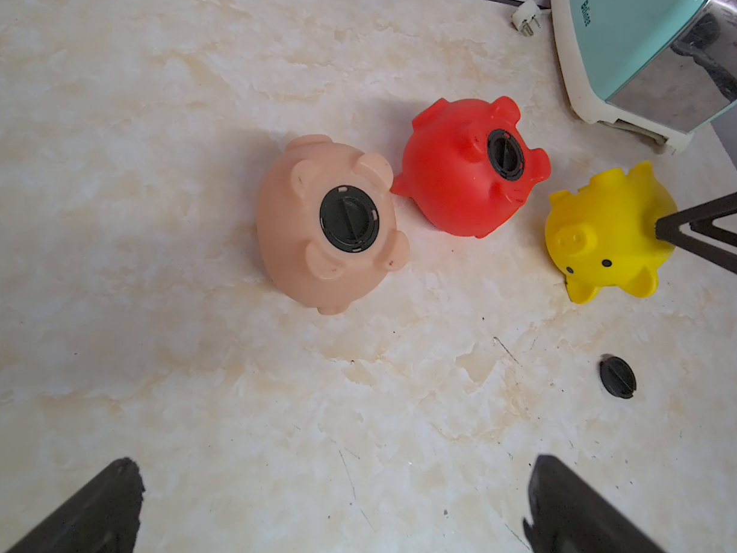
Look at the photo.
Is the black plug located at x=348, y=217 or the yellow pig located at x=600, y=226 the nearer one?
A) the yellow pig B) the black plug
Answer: B) the black plug
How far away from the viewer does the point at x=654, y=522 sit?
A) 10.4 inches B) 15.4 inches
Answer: B) 15.4 inches
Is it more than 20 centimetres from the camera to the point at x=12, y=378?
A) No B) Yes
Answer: B) Yes
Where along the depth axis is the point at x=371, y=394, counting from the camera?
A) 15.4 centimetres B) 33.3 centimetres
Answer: B) 33.3 centimetres
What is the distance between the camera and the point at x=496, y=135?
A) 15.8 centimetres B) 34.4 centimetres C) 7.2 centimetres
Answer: B) 34.4 centimetres
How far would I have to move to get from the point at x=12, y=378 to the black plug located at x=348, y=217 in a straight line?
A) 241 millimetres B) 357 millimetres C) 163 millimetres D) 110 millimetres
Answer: A) 241 millimetres
